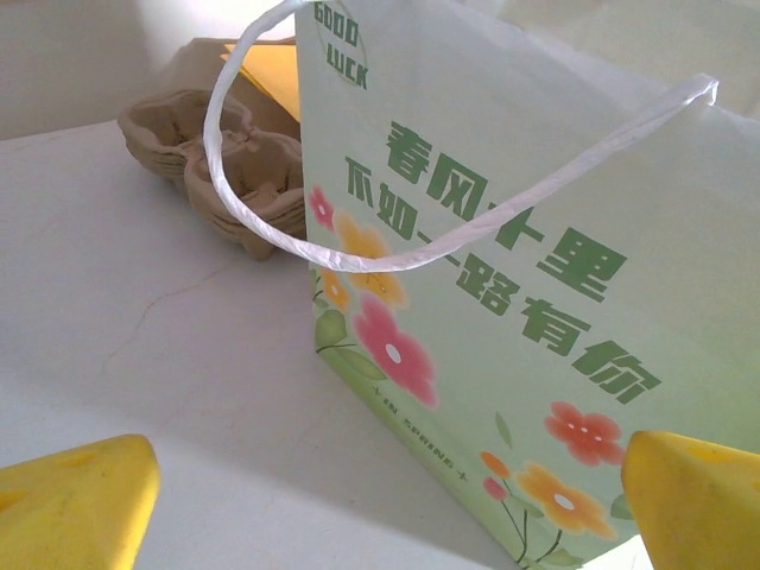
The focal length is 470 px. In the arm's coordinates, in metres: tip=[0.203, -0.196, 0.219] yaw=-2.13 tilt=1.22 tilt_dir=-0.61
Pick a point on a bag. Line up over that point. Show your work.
Bag: at (561, 323)
Where the gripper would land: below the image
Error right in the image ≈ 0.056 m
Error up in the image ≈ 0.052 m
Image right, in the arm's axes = (cos(yaw), sin(yaw)) = (cos(-2.13), sin(-2.13)) = (-0.531, -0.848)
Image up, in the arm's axes = (-sin(yaw), cos(yaw)) = (0.848, -0.531)
Move = error right × image right + error up × image up = 0.056 × (-0.531, -0.848) + 0.052 × (0.848, -0.531) = (0.014, -0.075) m
New position = tip + move = (0.203, -0.196) + (0.014, -0.075) = (0.217, -0.271) m
Distance to move = √(0.014² + (-0.075)²) = 0.076 m
Lined up before the move (within 0.02 m)? 0.076 ≥ 0.02, so no
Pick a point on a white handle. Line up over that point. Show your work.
White handle: at (701, 86)
Where the gripper would land: below the image
Error right in the image ≈ 0.054 m
Error up in the image ≈ 0.048 m
Image right, in the arm's axes = (cos(yaw), sin(yaw)) = (cos(-2.13), sin(-2.13)) = (-0.531, -0.848)
Image up, in the arm's axes = (-sin(yaw), cos(yaw)) = (0.848, -0.531)
Move = error right × image right + error up × image up = 0.054 × (-0.531, -0.848) + 0.048 × (0.848, -0.531) = (0.012, -0.071) m
New position = tip + move = (0.203, -0.196) + (0.012, -0.071) = (0.215, -0.267) m
Distance to move = √(0.012² + (-0.071)²) = 0.072 m
Lined up before the move (within 0.02 m)? 0.072 ≥ 0.02, so no
